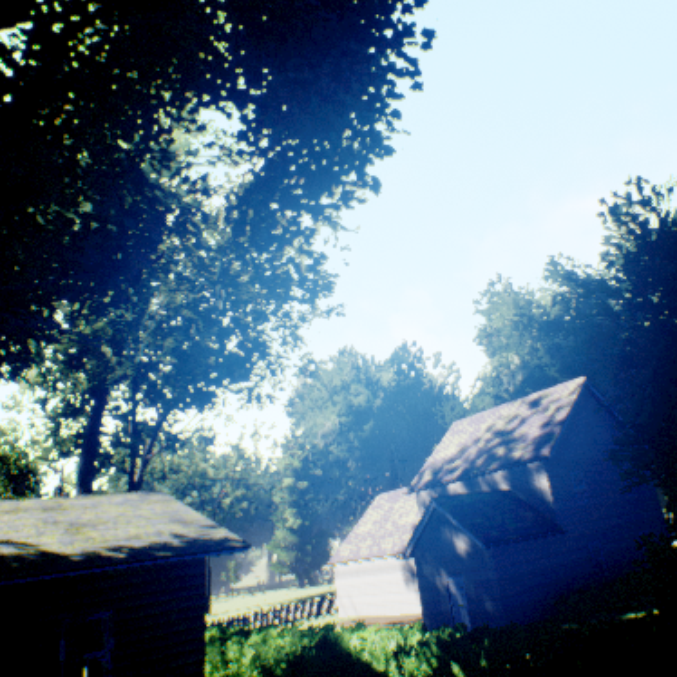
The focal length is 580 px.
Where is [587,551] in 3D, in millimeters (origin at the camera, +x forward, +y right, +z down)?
(28710, 12576, 10658)

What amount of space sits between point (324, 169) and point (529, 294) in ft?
196

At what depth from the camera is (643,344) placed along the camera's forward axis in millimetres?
9298

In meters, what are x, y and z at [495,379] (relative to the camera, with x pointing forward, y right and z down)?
(68.15, 18.91, 4.83)

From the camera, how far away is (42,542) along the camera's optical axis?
14.6 m

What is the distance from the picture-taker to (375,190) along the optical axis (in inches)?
524

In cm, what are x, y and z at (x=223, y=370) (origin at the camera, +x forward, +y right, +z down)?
(2821, -520, 139)

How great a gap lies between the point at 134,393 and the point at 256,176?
20018 mm

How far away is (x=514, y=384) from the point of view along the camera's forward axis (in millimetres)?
68811

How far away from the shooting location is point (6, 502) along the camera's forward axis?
18224 mm

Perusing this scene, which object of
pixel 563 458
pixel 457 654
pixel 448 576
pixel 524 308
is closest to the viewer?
pixel 457 654

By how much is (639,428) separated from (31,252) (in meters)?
14.7

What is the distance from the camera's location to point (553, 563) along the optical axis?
88.8ft

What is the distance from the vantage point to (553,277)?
71754mm

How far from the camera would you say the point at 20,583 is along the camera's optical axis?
44.5ft

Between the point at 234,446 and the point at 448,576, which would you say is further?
the point at 234,446

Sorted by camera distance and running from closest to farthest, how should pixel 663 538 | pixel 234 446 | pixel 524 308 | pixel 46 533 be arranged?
pixel 663 538 → pixel 46 533 → pixel 524 308 → pixel 234 446

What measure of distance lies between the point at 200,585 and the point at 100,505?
4652 millimetres

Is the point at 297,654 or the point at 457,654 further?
the point at 297,654

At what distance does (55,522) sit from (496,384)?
56.7 m

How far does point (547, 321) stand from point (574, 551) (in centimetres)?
4224

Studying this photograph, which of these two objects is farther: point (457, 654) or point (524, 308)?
point (524, 308)

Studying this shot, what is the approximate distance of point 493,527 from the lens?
26.3 m
